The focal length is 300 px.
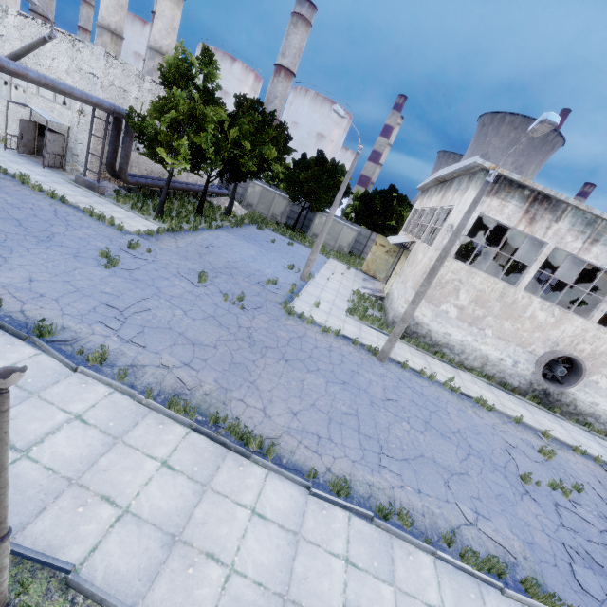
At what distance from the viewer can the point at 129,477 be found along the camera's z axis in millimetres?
5539

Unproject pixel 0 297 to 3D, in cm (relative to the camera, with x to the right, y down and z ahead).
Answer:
(-771, -16, 773)

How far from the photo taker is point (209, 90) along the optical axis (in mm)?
17422

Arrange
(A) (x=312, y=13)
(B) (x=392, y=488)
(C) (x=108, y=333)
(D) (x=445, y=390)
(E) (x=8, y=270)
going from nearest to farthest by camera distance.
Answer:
1. (B) (x=392, y=488)
2. (C) (x=108, y=333)
3. (E) (x=8, y=270)
4. (D) (x=445, y=390)
5. (A) (x=312, y=13)

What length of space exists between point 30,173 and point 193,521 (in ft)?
72.8

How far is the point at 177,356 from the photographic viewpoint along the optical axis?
8961 mm

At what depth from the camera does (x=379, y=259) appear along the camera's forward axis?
29.8m

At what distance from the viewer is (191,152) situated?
1886 centimetres

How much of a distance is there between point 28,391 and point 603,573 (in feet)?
48.6

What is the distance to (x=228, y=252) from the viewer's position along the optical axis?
773 inches

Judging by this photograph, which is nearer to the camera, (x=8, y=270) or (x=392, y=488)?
(x=392, y=488)

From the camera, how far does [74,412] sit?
6207 mm

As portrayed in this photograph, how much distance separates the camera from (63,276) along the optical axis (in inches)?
400

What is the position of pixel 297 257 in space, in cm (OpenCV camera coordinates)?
(-53, -398, 2625)

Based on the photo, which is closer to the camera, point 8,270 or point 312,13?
point 8,270

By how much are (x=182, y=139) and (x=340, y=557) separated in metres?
19.7

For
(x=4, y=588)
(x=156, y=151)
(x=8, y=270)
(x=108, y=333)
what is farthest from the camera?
(x=156, y=151)

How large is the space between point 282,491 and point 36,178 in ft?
71.0

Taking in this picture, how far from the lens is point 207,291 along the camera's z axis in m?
13.5

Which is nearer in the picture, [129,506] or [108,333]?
[129,506]

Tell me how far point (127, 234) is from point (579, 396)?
26.4 metres

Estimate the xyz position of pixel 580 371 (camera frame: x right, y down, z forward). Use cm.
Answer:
(1501, 367, 1642)

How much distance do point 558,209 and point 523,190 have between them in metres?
1.94
